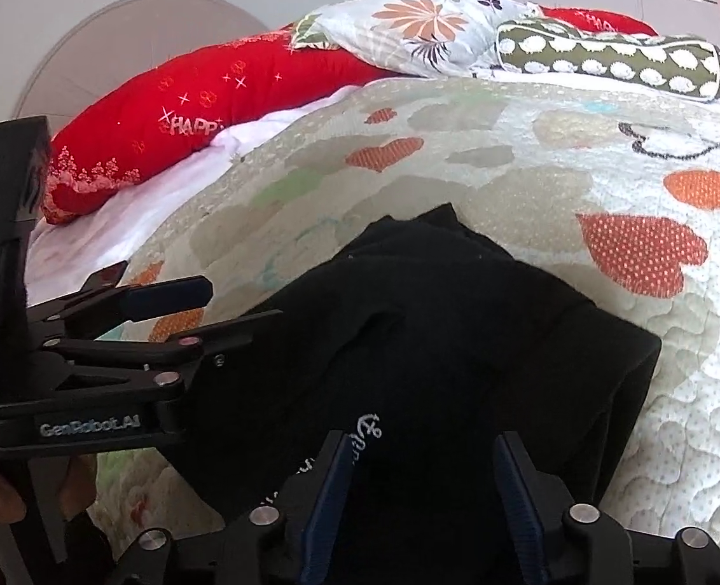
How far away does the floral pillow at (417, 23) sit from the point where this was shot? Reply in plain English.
Somewhere near 64.4 cm.
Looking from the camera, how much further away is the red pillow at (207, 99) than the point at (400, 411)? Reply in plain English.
59.7 cm behind.
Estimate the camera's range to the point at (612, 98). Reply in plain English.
That's 42.1 cm.
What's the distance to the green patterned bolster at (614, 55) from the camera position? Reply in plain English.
44.7 cm from the camera.
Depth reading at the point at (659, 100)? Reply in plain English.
The point at (659, 100) sits about 39.6 cm away.
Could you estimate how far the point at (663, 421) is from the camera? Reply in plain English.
It's 13.0 cm away.
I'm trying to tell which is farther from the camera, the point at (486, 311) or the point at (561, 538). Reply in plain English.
My answer is the point at (486, 311).
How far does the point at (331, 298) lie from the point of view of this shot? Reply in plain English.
Estimated at 19.0 cm.
